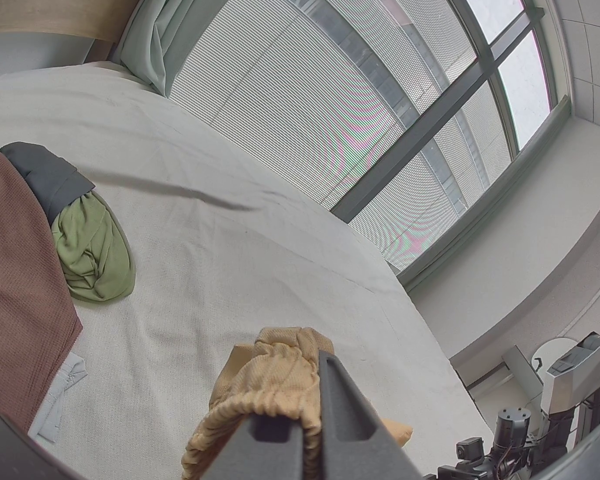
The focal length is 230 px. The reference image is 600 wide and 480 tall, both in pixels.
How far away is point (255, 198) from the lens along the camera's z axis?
2.345ft

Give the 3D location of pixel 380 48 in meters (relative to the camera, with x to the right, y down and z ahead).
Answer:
(0.440, -1.060, 0.967)

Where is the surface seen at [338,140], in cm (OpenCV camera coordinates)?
(22.5, -59.2, 126.4)

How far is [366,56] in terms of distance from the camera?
985 mm

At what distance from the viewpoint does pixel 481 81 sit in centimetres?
106.0

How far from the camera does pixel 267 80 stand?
96.4 cm

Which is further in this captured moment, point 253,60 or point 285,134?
point 285,134

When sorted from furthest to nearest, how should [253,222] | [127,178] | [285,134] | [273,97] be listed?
[285,134], [273,97], [253,222], [127,178]

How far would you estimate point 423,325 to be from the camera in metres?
1.054

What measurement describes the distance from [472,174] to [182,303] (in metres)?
2.145

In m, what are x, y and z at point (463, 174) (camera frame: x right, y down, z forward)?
(1.328, -0.534, 1.535)

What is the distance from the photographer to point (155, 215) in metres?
0.354

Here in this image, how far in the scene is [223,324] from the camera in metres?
0.306

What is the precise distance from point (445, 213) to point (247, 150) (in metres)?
1.665

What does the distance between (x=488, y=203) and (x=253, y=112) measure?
80.16 inches

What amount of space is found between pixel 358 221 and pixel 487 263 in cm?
124.4

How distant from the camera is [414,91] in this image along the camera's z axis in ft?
3.855

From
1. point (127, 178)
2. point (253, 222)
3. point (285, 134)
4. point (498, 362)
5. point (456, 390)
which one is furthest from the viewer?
point (498, 362)

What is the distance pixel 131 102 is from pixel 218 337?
77.2cm

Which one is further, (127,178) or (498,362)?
(498,362)

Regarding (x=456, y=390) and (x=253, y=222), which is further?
(x=456, y=390)

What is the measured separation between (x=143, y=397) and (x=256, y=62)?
1.238 m

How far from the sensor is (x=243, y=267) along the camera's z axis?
1.412ft
